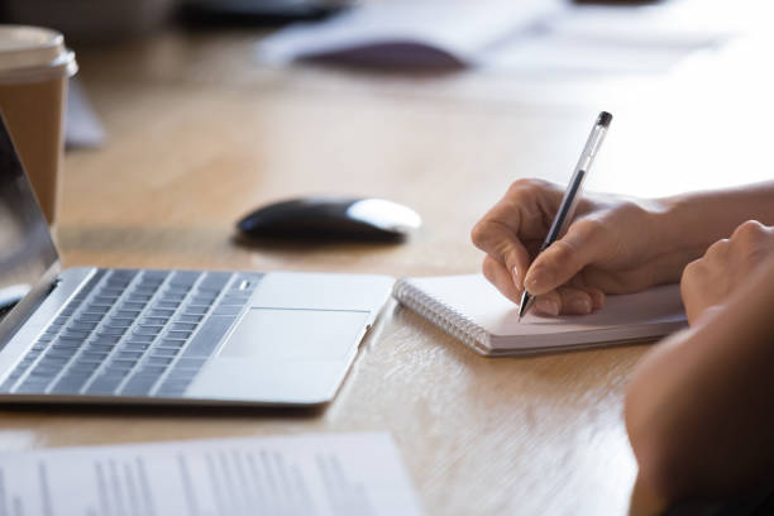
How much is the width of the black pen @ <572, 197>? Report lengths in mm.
9 mm
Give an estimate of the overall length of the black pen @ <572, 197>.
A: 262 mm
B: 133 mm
B
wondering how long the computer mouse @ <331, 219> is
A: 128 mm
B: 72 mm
A
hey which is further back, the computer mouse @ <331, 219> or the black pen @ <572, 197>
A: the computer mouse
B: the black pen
A
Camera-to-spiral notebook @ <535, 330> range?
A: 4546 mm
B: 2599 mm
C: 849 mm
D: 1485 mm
C
